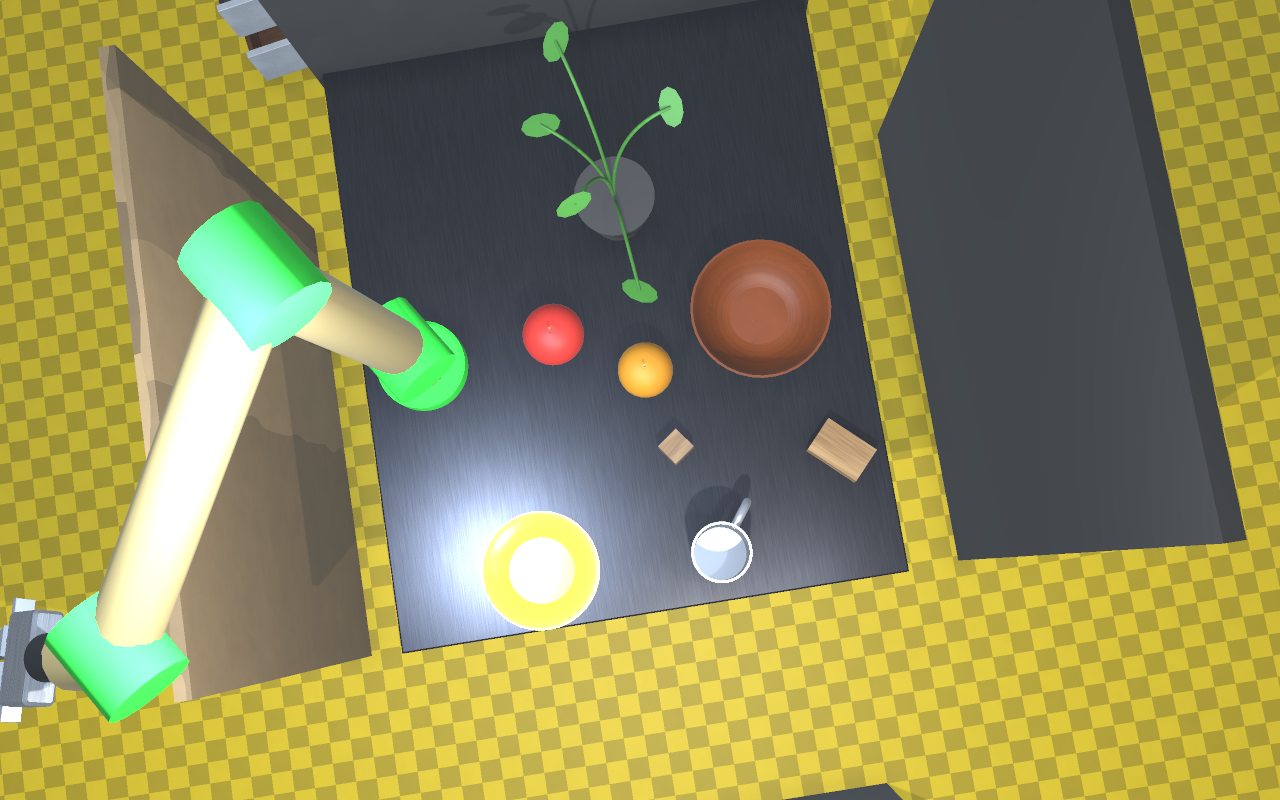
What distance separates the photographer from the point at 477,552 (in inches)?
67.43

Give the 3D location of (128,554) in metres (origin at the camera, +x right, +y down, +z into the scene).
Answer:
(-0.423, 0.128, 1.172)

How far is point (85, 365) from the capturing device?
2.523 meters

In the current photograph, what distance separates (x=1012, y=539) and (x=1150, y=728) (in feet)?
2.027

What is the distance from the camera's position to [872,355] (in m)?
2.474

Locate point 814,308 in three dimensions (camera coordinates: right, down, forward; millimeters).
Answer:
(211, -110, 1710)

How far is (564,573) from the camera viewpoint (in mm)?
1702

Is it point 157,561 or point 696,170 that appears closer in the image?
point 157,561

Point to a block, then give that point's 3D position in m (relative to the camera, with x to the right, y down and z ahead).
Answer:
[841, 450], at (0.240, 0.060, 1.689)

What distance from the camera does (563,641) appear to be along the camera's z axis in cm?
243.2

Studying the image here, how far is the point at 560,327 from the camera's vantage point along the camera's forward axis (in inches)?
65.96

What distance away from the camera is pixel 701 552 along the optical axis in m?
1.699

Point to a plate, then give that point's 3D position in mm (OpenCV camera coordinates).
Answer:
(540, 570), at (-120, 205, 1703)

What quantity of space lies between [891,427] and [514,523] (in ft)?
3.160

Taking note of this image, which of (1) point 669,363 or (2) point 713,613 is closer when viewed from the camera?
(1) point 669,363

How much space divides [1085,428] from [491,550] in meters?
0.698

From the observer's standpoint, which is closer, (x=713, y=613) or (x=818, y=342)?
(x=818, y=342)

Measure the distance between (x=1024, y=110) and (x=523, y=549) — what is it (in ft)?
2.535

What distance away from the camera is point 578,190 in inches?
65.97
